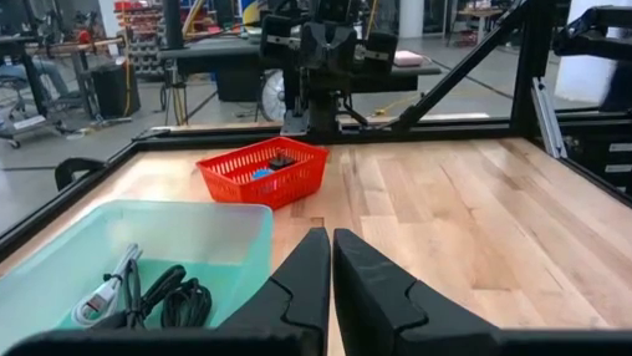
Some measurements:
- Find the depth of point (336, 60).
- ~533 mm
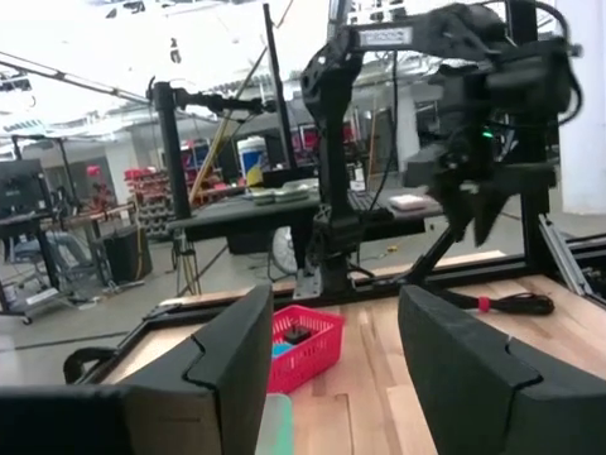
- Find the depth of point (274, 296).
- ~767 mm
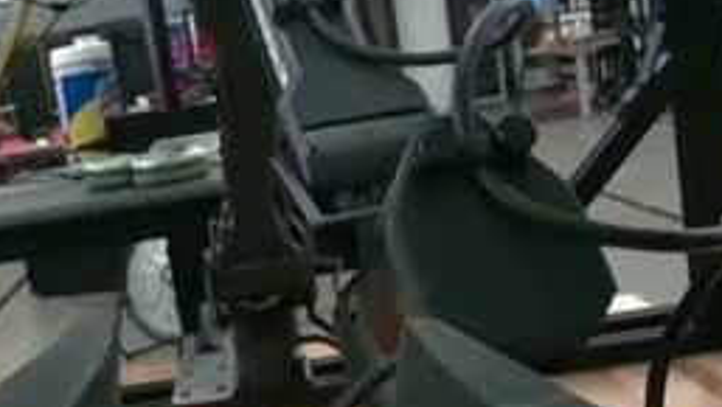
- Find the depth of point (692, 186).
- ~728 mm
